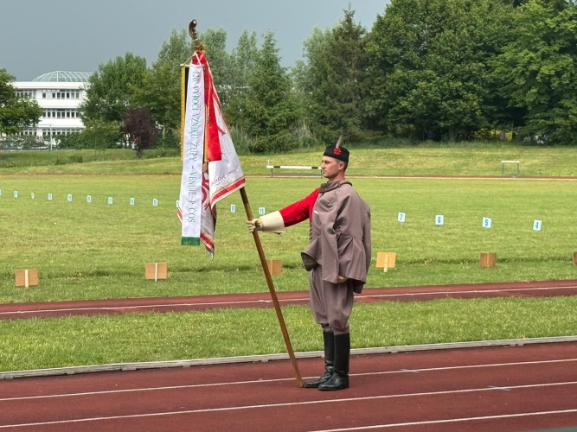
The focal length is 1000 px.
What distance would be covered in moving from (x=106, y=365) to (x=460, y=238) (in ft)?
57.6

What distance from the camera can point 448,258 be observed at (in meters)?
21.5

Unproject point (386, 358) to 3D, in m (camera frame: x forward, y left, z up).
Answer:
(10.44, -1.02, -1.49)

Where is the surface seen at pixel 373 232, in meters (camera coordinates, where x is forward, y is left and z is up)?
(27.73, -2.34, -0.47)

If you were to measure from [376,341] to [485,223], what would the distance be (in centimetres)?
1597

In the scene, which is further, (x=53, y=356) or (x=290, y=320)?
(x=290, y=320)

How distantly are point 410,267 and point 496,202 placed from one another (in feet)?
66.3

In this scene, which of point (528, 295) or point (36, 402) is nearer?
point (36, 402)

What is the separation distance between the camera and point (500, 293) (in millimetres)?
15993

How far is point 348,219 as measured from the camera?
8.54m

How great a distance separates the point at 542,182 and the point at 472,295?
1628 inches

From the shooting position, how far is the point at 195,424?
7.67m

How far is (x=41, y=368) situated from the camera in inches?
387

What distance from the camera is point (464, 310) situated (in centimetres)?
1372

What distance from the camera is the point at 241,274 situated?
1926cm

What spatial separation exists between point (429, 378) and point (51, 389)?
3466 mm

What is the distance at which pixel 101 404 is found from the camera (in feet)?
27.5

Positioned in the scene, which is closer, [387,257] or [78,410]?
[78,410]

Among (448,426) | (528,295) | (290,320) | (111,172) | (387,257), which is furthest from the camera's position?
(111,172)

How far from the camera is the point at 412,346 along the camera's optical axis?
35.6 feet

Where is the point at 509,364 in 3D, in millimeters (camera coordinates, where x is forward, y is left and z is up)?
(10081, -2224, -1490)

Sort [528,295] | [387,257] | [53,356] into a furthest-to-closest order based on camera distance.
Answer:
[387,257], [528,295], [53,356]

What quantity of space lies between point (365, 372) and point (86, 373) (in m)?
2.70
